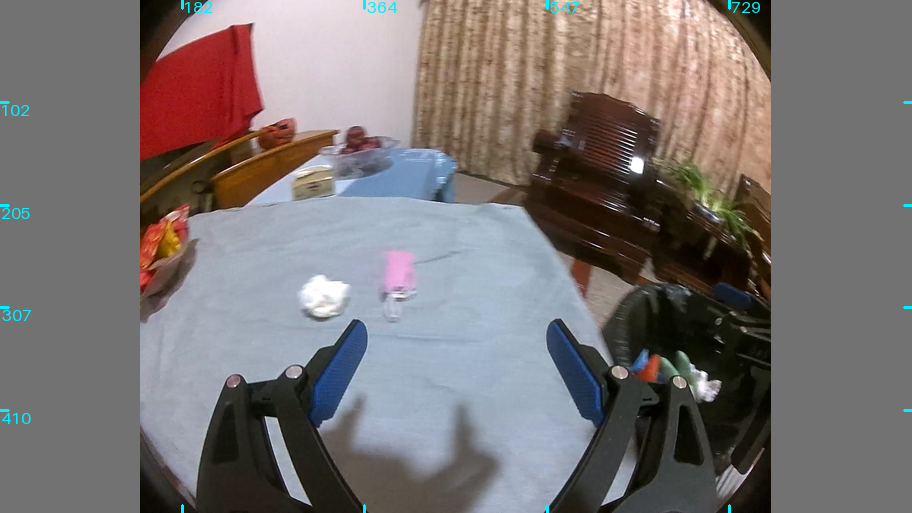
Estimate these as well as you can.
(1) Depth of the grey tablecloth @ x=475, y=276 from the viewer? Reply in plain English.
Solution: About 1.1 feet.
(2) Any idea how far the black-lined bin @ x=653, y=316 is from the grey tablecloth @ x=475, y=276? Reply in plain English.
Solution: The distance is about 1.0 feet.
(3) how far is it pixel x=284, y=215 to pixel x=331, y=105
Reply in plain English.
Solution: About 5.2 feet apart.
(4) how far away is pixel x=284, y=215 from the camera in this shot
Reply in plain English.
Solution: 1.5 feet or so.
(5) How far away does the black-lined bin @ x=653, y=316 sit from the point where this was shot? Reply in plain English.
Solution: Looks like 1.0 feet.
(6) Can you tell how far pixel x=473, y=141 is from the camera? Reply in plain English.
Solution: It's 6.9 feet away.
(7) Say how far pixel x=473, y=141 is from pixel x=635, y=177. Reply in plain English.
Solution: Just about 4.8 feet.
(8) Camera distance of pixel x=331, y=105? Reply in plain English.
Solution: The camera is 4.7 feet from pixel x=331, y=105.
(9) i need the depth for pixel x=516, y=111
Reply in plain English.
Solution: Estimated at 5.8 feet.
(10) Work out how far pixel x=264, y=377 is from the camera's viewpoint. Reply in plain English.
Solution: It's about 0.6 feet away.
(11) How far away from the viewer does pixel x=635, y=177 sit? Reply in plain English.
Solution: It's roughly 4.2 feet from the lens.
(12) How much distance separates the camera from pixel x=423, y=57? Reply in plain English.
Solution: Roughly 6.0 feet.
